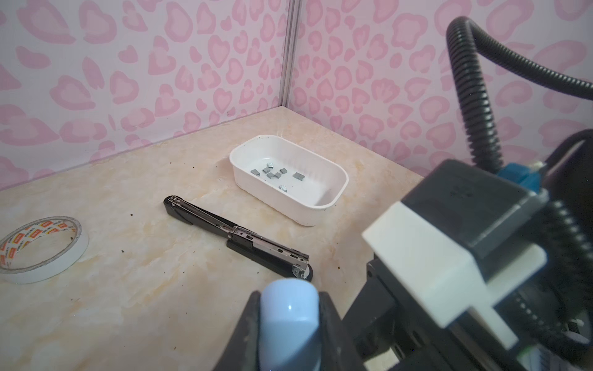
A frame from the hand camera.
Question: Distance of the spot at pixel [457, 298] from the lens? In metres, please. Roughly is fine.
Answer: 0.06 metres

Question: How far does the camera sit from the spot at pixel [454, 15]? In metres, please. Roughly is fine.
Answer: 0.50 metres

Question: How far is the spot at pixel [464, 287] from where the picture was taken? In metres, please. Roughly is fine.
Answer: 0.06 metres

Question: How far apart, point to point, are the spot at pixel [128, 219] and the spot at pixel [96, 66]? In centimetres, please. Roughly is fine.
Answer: 30 centimetres

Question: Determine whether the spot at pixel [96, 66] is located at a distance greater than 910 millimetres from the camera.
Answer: no

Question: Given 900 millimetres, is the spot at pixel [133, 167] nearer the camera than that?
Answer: yes

